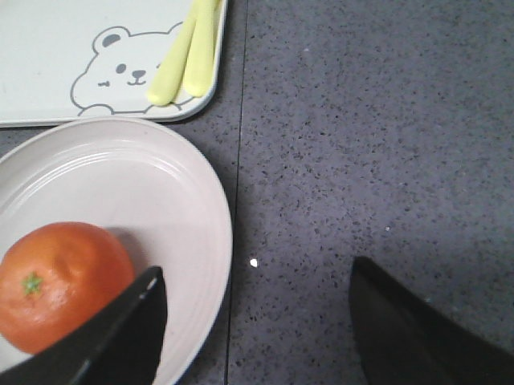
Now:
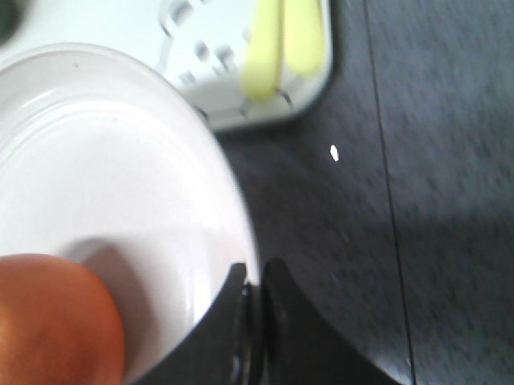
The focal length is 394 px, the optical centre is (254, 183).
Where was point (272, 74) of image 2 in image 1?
[171, 92]
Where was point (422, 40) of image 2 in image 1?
[274, 90]
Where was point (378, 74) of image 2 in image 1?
[244, 104]
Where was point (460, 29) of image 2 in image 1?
[296, 87]
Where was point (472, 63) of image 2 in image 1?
[299, 108]
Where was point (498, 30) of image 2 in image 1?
[316, 92]
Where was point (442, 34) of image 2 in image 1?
[286, 88]
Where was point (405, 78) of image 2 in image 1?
[260, 109]
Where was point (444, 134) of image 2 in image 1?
[277, 145]
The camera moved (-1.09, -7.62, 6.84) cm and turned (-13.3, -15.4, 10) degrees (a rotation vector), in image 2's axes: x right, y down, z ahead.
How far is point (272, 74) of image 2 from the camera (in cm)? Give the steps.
Same point in image 1: (171, 92)
Lens distortion: small
Corrected for the turn = (171, 92) rotated by (13.3, 15.4, -10) degrees = (252, 0)
Disparity in y = 0 - 74 = -74 px
Pixels from centre = 0 - 183 = -183 px
Depth = (focal length * move down - pixels from centre * move ahead) / disparity = (394 * (-7.62) - (-183) * 6.84) / (-74) = (-3002.28 - (-1251.72)) / (-74) = -1750.56 / (-74) = 23.7 cm
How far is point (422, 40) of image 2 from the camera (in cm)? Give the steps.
Same point in image 1: (274, 90)
Lens distortion: small
Corrected for the turn = (274, 90) rotated by (13.3, 15.4, -10) degrees = (363, -34)
Disparity in y = -34 - 40 = -74 px
Pixels from centre = -34 - 183 = -217 px
Depth = (focal length * move down - pixels from centre * move ahead) / disparity = (394 * (-7.62) - (-217) * 6.84) / (-74) = (-3002.28 - (-1484.28)) / (-74) = -1518 / (-74) = 20.5 cm
